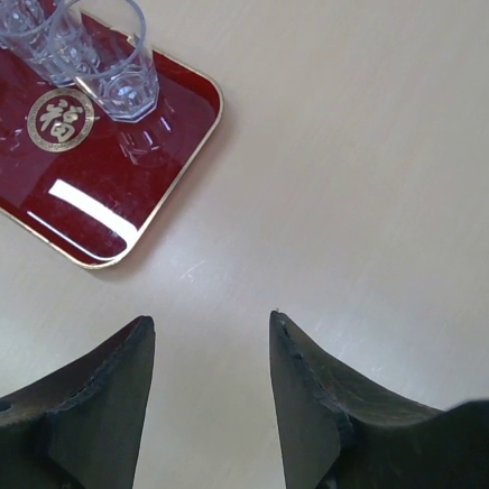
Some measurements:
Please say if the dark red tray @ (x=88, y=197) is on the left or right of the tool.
I'd say left.
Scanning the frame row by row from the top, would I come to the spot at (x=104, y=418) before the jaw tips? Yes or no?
No.
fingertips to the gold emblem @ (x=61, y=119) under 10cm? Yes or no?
no
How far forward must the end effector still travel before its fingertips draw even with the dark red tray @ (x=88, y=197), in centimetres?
That'd be 17.4cm.
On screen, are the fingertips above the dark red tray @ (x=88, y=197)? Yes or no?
No.
